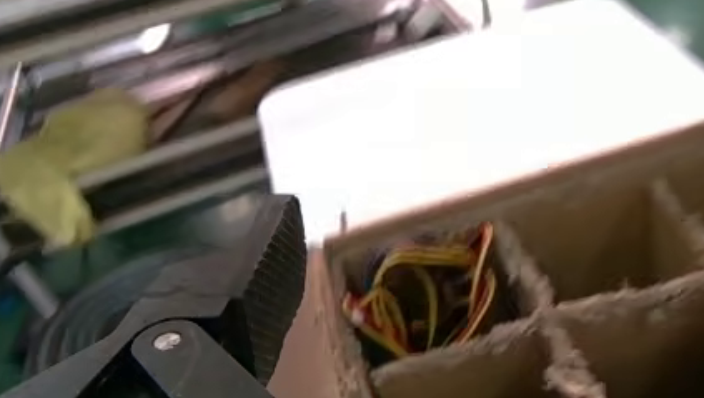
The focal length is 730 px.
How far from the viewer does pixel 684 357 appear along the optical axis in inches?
14.28

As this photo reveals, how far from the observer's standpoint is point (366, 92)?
1080mm

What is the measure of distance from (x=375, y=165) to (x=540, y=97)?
9.71 inches

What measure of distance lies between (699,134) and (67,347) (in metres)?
0.935

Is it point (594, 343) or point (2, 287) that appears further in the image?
point (2, 287)

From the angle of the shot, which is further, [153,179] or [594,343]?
[153,179]

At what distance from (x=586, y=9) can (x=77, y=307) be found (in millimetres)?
899

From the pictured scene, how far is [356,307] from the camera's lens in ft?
1.226

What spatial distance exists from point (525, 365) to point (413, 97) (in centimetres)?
72.5

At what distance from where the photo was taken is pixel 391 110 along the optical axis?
3.374ft

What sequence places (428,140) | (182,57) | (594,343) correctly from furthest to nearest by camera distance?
(182,57)
(428,140)
(594,343)

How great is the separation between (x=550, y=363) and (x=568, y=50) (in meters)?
0.784

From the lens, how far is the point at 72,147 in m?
1.583

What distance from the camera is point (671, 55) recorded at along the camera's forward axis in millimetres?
961

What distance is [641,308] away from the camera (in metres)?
0.346

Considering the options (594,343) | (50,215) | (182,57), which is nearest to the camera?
(594,343)

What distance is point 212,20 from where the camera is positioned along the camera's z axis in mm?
2182

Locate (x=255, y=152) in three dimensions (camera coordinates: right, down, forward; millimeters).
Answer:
(-203, -104, 1659)

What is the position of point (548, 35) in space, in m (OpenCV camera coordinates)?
(0.303, -0.253, 1.085)

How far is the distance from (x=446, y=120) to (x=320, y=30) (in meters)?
1.059

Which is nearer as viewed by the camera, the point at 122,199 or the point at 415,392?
the point at 415,392

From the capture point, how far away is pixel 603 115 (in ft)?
2.959

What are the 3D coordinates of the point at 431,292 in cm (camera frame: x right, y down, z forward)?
(4.3, 4.9, 38.5)
